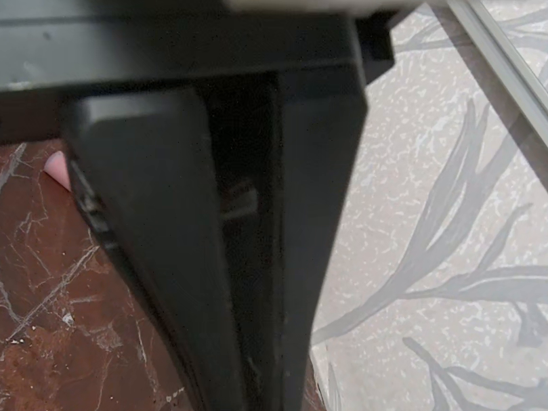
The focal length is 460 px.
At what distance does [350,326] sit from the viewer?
2.178 ft

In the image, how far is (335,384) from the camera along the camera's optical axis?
0.651m

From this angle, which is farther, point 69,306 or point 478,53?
point 478,53

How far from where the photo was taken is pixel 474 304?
56.6cm

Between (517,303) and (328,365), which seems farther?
(328,365)

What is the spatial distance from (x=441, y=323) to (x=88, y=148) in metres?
0.589

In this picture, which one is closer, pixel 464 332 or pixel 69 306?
pixel 69 306

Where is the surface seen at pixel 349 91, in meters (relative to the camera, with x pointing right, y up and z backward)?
(0.013, 0.019, -0.088)

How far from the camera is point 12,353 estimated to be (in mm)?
343

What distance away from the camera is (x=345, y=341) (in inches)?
26.07

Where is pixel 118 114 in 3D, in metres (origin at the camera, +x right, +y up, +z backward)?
(-0.024, 0.013, -0.070)

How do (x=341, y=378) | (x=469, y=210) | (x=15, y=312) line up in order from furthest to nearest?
(x=341, y=378), (x=469, y=210), (x=15, y=312)

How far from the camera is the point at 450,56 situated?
0.682m

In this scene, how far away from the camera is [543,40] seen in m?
0.605

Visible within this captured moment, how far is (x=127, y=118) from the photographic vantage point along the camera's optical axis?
71 mm

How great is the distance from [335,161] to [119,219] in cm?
4.1

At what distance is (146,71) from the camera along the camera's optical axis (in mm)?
72

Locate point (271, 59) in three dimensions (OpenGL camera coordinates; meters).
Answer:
(-0.001, 0.023, -0.081)

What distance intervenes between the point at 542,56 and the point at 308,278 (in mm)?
624

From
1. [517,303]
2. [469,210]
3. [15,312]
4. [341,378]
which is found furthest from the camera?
[341,378]

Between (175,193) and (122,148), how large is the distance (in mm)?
11

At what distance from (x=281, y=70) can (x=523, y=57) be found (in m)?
0.631
